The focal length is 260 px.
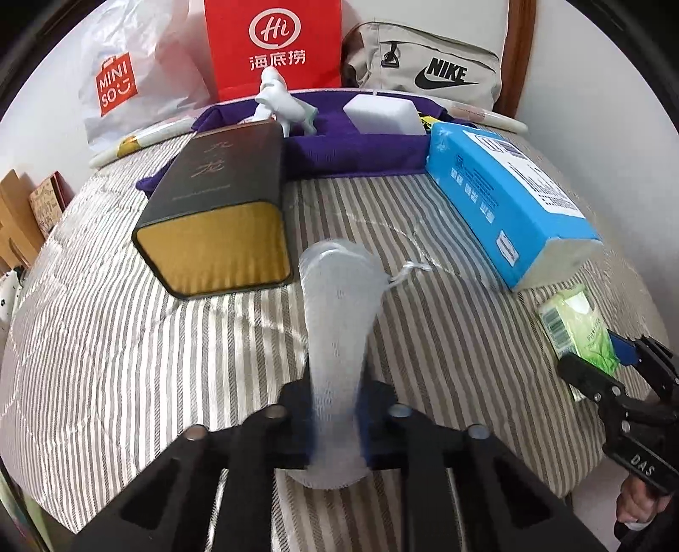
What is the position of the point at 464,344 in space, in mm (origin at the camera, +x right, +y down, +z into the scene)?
(74, 28, 134)

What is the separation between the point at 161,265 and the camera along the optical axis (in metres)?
0.117

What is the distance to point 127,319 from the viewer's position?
0.442 feet

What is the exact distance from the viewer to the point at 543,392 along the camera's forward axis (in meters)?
0.115

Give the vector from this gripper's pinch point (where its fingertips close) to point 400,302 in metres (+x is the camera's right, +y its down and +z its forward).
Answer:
(0.038, -0.030, 0.017)

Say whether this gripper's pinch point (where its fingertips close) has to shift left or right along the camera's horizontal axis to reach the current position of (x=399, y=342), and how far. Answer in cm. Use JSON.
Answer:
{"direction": "right", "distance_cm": 3.4}

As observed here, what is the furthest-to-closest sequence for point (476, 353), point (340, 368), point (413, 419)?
point (476, 353) → point (340, 368) → point (413, 419)

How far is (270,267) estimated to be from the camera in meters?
0.137

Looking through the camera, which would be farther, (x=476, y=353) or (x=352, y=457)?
(x=476, y=353)

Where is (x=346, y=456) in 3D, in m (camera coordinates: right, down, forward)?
(0.005, 0.067, 0.093)

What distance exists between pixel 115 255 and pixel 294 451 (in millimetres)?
225

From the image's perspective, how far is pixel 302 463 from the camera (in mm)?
66

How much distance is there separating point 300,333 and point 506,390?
12.1 centimetres

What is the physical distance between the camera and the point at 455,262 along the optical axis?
0.541 feet

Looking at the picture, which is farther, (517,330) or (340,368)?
(517,330)

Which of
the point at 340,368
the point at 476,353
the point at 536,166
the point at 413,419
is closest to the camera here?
the point at 413,419

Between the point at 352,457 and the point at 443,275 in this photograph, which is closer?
the point at 352,457

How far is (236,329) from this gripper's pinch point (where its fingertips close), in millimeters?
57

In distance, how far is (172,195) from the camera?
4.15 inches

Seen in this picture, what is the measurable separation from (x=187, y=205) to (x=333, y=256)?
0.073m

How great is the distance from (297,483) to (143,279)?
168mm

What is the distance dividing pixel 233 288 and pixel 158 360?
6.3 centimetres

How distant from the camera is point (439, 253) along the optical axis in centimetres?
17.0

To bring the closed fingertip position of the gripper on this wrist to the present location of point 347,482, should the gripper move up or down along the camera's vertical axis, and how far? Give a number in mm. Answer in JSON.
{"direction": "down", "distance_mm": 46}

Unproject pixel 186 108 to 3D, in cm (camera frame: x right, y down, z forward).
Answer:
(-24.9, -31.2, 30.1)

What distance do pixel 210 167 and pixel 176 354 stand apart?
105 millimetres

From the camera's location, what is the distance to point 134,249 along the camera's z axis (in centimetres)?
17.3
